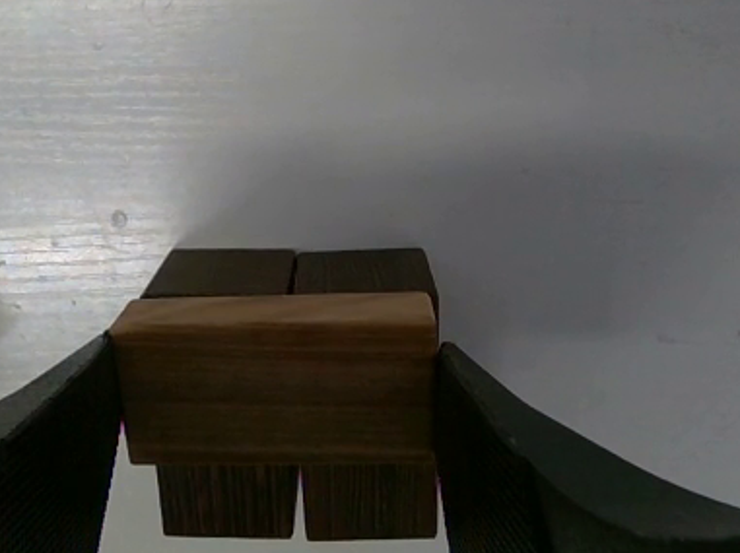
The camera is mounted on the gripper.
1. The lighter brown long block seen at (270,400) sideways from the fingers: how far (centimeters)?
Roughly 0.1 cm to the left for the lighter brown long block seen at (270,400).
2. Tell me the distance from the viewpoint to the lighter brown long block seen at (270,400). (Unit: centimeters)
The lighter brown long block seen at (270,400) sits about 14.3 cm away.
